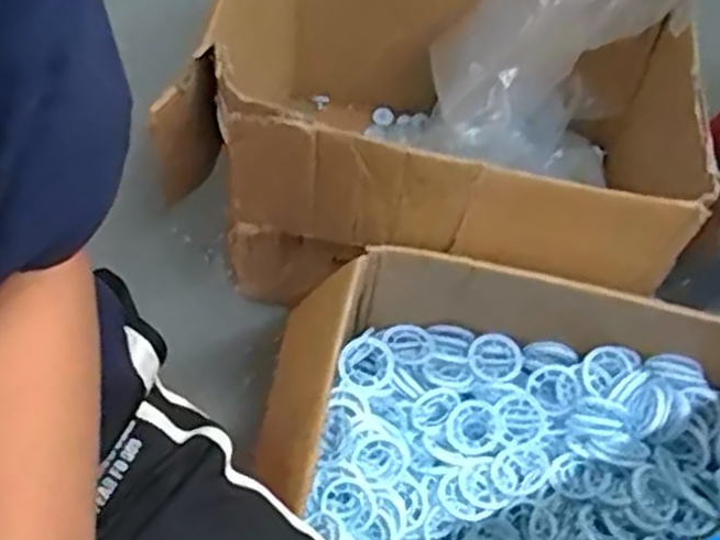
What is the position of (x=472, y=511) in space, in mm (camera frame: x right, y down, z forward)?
(112, 242, 806)

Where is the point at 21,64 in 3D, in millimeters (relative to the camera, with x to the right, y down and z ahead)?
(-118, -71, 292)

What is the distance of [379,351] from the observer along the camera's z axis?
892 mm

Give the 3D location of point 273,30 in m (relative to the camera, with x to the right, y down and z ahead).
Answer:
(-0.120, -0.322, 1.165)

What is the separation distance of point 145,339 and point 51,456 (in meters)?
0.222

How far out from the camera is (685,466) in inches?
32.66

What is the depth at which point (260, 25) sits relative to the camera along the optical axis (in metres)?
1.153

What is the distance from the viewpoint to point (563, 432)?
2.749ft

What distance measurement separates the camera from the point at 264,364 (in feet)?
3.677

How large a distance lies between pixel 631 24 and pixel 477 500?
523mm

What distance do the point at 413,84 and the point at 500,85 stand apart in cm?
32.6

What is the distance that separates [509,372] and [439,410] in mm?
89

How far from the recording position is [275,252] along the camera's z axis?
1053 millimetres

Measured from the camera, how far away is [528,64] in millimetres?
976

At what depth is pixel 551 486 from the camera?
31.66 inches

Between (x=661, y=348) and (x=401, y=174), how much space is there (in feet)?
1.041

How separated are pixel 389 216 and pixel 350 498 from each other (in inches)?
11.55

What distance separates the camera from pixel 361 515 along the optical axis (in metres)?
0.807
